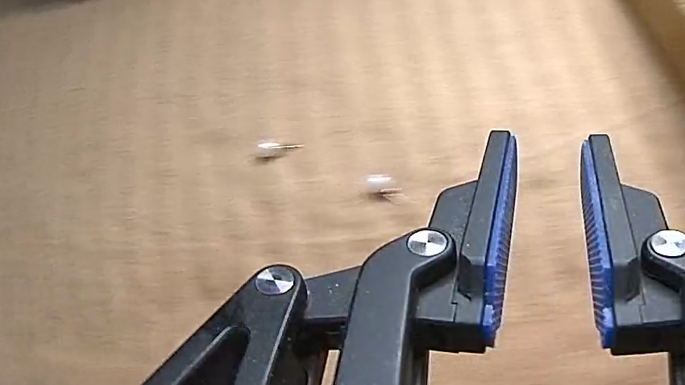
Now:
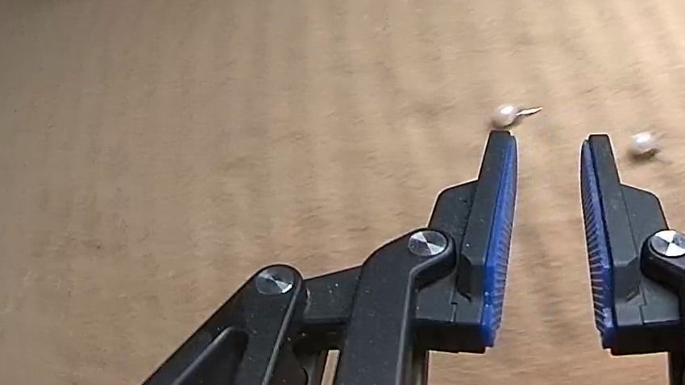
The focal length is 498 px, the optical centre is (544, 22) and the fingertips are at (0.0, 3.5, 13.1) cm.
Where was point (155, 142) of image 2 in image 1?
[31, 153]
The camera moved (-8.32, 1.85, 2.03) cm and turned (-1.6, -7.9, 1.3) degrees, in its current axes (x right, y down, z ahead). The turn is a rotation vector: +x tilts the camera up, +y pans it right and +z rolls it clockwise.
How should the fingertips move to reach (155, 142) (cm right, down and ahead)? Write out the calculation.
In image 1: (31, 153)
Lens distortion: too large to triangulate
Estimated depth ≈ 17.8 cm
Right of the camera ≈ -18.5 cm
Down from the camera ≈ 5.7 cm
From the fingertips = (right, down, depth) - fingertips = (-18.5, 5.7, 17.8) - (0.0, 3.5, 13.1) = (-18.5, 2.2, 4.7) cm
Between the fingers? no
